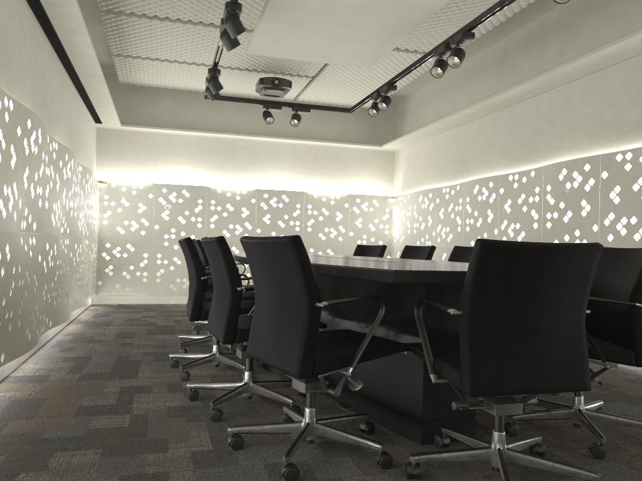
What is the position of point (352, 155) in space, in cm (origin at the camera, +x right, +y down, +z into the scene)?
(41, -112, 725)

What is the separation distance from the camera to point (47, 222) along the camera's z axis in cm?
350

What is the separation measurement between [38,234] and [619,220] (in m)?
3.65

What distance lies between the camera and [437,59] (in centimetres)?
372

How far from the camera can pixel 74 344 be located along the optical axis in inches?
152

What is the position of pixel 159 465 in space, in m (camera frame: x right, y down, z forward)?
(-0.52, 0.73, 1.80)

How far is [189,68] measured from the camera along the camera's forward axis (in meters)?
5.63

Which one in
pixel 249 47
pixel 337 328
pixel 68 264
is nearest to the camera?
pixel 337 328

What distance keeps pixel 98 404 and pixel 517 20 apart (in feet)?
14.1

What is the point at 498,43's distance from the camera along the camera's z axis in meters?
5.15

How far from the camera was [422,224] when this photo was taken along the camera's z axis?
654 centimetres

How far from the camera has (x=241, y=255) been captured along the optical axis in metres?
3.35

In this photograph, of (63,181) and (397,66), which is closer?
(63,181)

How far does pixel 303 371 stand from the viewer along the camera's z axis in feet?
5.66

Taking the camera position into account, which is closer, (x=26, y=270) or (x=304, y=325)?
(x=304, y=325)

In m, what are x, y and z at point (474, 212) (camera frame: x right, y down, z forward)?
(1.47, -0.27, 5.33)

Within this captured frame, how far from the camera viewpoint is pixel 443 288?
2078 millimetres

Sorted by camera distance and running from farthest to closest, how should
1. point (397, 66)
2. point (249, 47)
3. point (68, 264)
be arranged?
point (397, 66) → point (68, 264) → point (249, 47)

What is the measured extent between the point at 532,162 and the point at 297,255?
11.5 feet

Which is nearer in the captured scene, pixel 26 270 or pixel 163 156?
pixel 26 270

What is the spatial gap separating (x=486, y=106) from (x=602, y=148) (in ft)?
4.30

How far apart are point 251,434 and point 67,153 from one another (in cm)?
290

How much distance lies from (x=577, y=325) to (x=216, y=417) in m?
1.40
